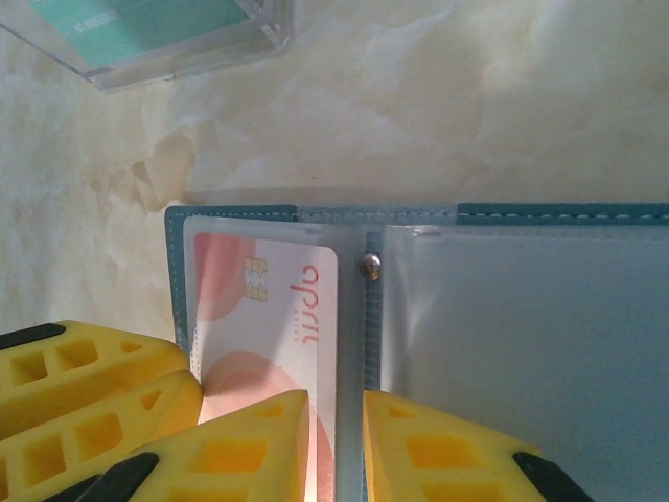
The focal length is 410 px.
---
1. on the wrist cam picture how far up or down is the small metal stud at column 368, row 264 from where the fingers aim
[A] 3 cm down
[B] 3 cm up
B
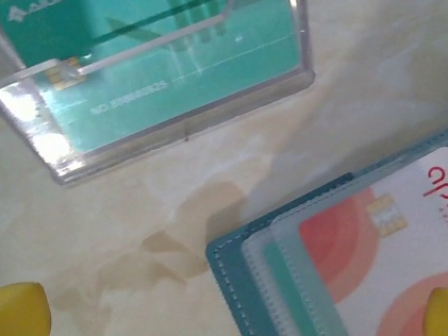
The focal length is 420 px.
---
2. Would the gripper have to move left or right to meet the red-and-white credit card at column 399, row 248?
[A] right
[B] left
A
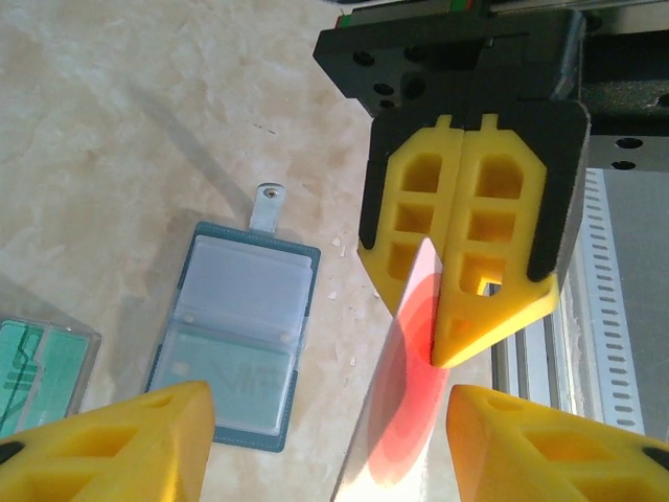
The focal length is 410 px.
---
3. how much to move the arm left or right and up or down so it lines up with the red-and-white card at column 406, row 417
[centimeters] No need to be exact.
2 cm right / 1 cm down.
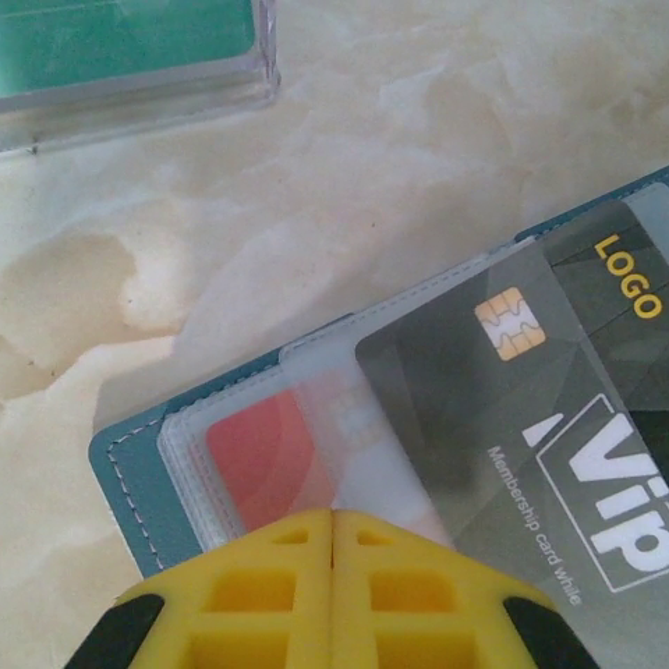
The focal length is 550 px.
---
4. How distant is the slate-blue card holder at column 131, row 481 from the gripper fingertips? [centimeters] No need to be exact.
4 cm.
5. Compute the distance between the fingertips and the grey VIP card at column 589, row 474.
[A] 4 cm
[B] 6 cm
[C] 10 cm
A
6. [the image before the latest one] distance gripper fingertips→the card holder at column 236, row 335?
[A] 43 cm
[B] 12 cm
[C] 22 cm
C
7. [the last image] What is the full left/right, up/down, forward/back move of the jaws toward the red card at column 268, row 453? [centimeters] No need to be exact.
1 cm left / 1 cm up / 1 cm forward.
